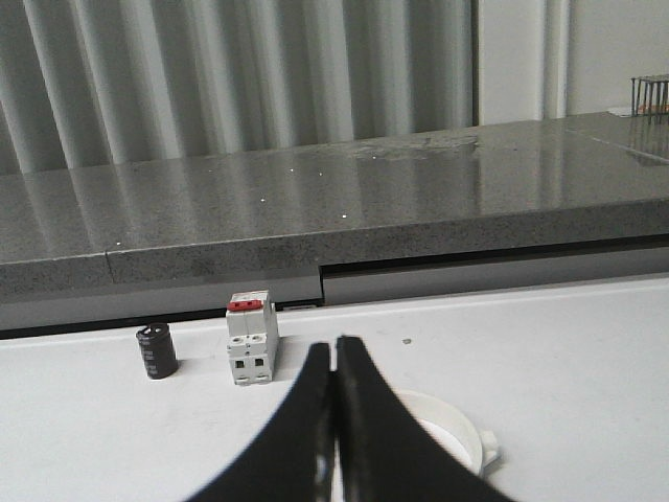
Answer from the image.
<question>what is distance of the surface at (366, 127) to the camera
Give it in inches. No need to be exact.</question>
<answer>42</answer>
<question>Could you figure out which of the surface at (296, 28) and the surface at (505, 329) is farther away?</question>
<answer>surface at (296, 28)</answer>
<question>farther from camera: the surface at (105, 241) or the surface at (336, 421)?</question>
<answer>surface at (105, 241)</answer>
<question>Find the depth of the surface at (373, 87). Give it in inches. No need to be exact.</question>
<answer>42</answer>
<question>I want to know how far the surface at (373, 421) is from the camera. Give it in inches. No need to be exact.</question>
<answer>3</answer>
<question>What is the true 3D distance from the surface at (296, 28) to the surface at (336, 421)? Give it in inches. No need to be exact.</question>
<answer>40</answer>
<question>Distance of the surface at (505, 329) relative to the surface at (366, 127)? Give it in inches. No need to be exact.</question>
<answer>26</answer>
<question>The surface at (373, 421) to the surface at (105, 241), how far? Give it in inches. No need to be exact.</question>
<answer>23</answer>
